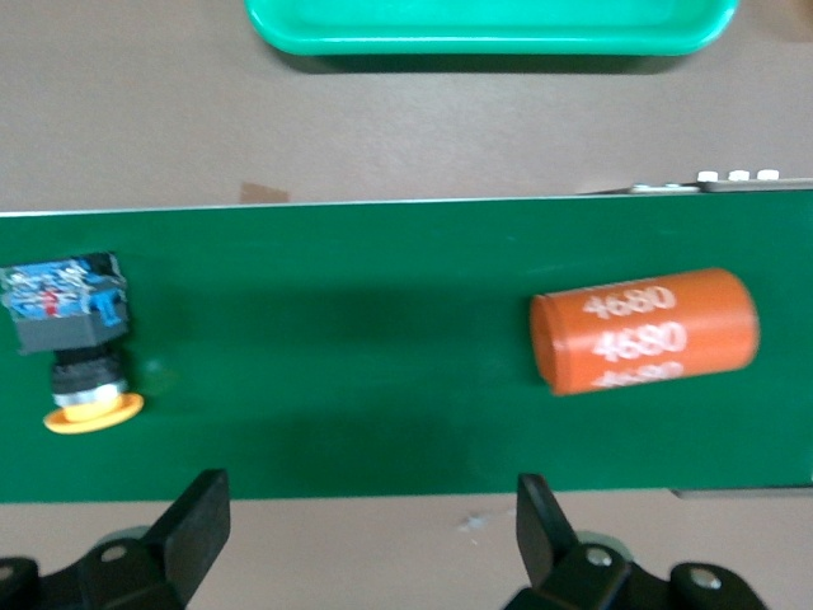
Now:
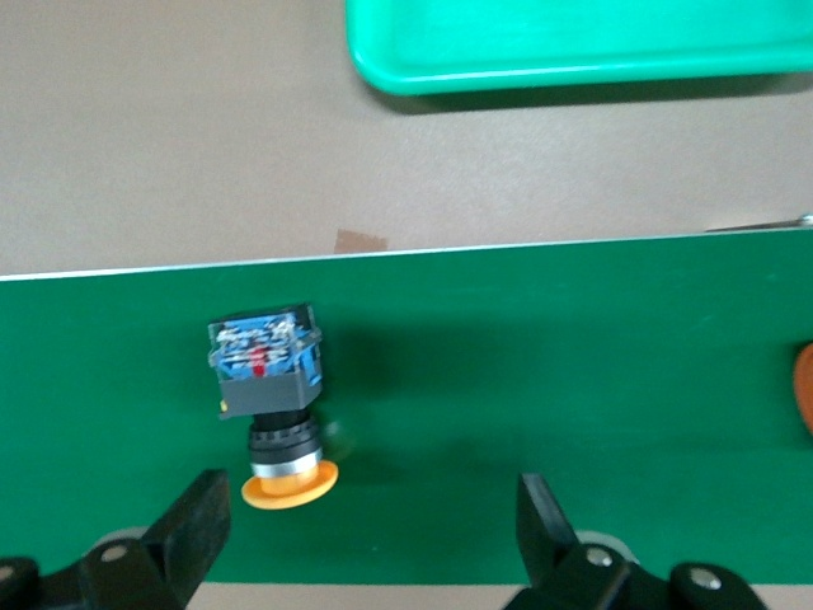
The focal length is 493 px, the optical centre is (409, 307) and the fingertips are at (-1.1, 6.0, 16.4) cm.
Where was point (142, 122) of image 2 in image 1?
[41, 64]
